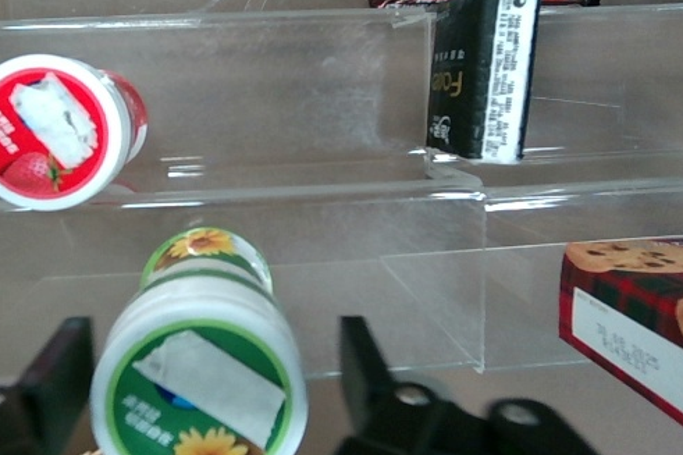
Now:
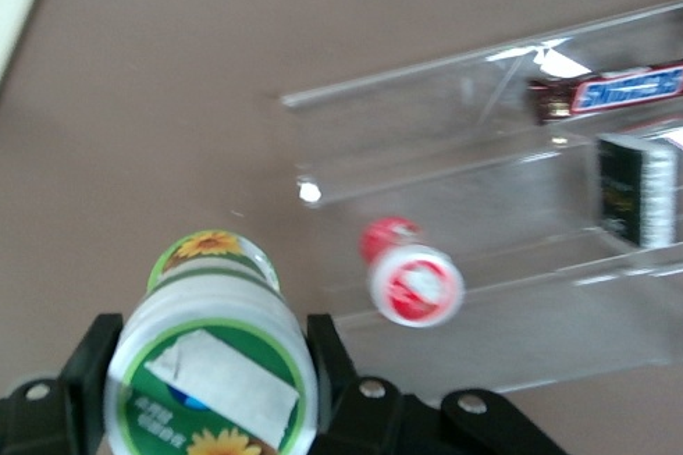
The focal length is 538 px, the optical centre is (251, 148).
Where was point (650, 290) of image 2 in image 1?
[475, 230]
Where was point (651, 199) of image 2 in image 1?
[495, 72]
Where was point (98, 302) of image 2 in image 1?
out of view
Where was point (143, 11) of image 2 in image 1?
out of view
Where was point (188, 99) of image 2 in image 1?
out of view
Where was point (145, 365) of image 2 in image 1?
moved
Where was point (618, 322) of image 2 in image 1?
[418, 281]
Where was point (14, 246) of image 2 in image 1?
out of view
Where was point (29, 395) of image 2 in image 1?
on the gripper
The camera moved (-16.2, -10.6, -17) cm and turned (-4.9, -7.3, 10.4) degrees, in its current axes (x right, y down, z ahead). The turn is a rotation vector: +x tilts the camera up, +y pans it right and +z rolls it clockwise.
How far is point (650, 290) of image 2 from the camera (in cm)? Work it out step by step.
Same point in image 1: (475, 230)
Lens distortion: small
Without the rotation = (475, 230) rotated by (4.9, 7.3, -10.4) degrees = (566, 137)
Parallax in y = 137 - 290 = -153 px
Pixels from centre = 137 - 148 = -11 px
Depth = (focal length · move down - pixels from centre · move ahead) / parallax = (538 · (-10.6) - (-11) · (-17)) / (-153) = (-5702.8 - 187) / (-153) = -5889.8 / (-153) = 38.5 cm
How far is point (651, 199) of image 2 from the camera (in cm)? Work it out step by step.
Same point in image 1: (495, 72)
Lens distortion: small
Without the rotation = (495, 72) rotated by (4.9, 7.3, -10.4) degrees = (565, -36)
Parallax in y = -36 - 199 = -235 px
Pixels from centre = -36 - 148 = -184 px
Depth = (focal length · move down - pixels from centre · move ahead) / parallax = (538 · (-10.6) - (-184) · (-17)) / (-235) = (-5702.8 - 3128) / (-235) = -8830.8 / (-235) = 37.6 cm
